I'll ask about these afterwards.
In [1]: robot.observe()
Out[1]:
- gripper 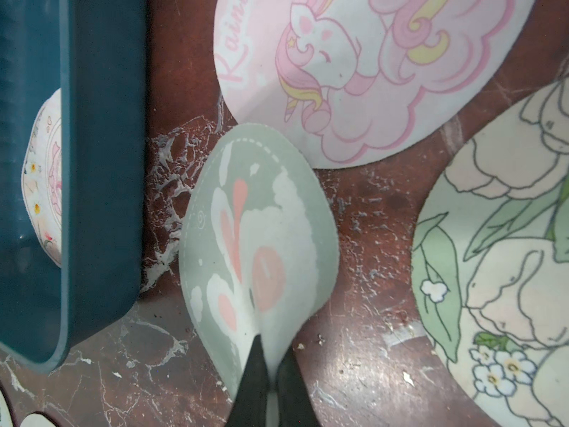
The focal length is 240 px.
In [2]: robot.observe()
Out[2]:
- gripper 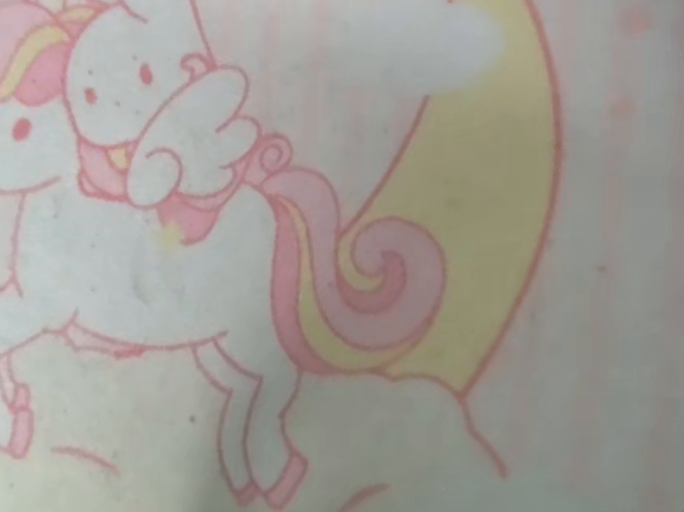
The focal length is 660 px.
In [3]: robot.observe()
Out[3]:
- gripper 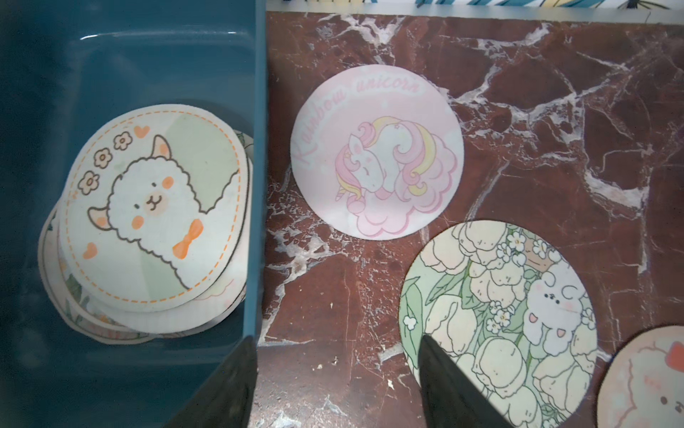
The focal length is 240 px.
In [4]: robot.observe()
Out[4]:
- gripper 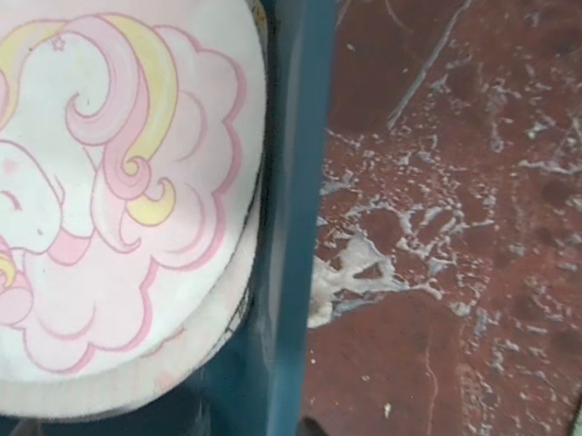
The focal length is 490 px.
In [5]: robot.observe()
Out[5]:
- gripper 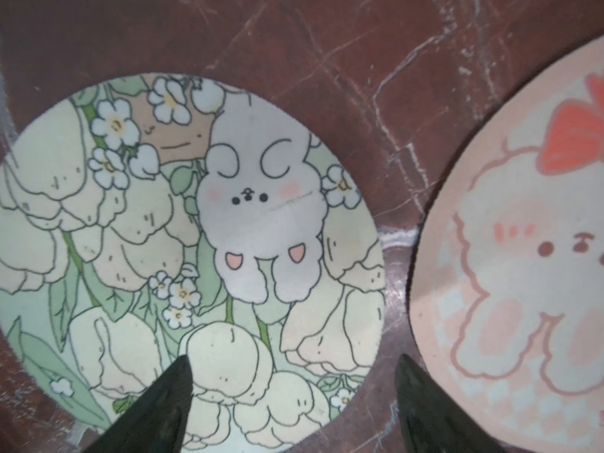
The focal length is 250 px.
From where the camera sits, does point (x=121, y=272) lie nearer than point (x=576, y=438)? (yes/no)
yes
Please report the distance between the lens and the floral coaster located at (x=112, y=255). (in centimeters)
Its depth is about 10.9 cm.
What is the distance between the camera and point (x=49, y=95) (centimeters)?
It's roughly 9.4 cm from the lens.
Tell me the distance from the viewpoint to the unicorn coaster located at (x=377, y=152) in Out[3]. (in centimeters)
25.3 cm or so.
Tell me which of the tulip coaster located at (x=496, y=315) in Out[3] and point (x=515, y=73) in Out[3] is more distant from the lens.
Point (x=515, y=73) in Out[3] is farther.
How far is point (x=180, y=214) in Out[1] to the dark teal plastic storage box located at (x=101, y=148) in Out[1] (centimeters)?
~7.1 cm
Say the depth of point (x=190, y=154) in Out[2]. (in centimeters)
12.2 cm.
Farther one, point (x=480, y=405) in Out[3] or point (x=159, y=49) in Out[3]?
I think point (x=159, y=49) in Out[3].
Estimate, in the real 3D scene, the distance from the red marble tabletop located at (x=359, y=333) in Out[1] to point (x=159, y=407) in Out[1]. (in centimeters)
About 20.8 cm apart.
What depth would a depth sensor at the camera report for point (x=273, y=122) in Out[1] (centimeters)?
The camera is 16.3 cm from point (x=273, y=122) in Out[1].
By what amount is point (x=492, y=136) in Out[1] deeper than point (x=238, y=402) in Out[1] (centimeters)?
Approximately 6.1 cm.
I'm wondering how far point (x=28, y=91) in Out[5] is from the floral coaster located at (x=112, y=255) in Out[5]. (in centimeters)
The distance is about 6.7 cm.
